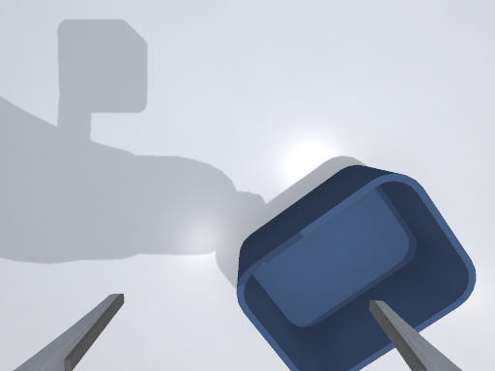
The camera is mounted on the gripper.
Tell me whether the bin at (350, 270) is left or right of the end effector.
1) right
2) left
1)
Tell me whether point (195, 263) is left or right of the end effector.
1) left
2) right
1)
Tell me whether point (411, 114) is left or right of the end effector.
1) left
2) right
2)
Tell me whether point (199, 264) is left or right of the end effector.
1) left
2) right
1)
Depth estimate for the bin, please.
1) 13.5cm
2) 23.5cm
2)
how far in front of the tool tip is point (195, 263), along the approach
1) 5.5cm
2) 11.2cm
2)
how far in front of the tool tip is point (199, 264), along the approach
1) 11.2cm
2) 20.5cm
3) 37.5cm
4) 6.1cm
1)
